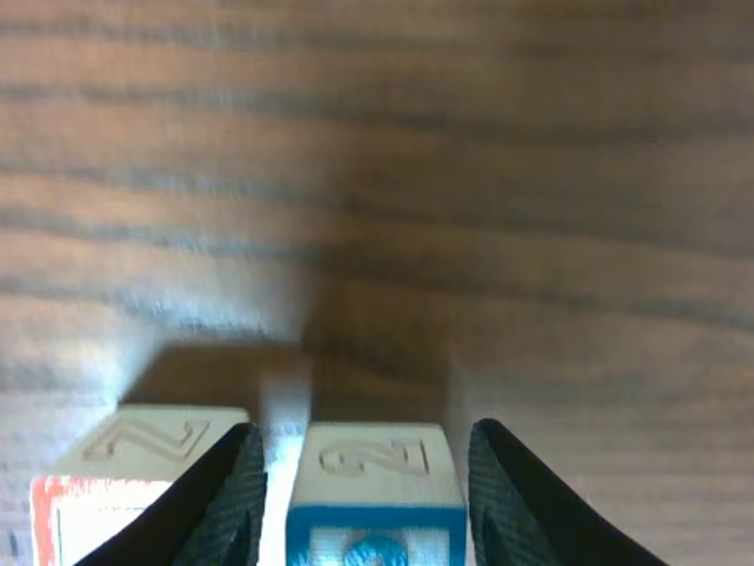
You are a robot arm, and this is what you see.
The image puts the block at column 377, row 515 at a depth of 8 centimeters.
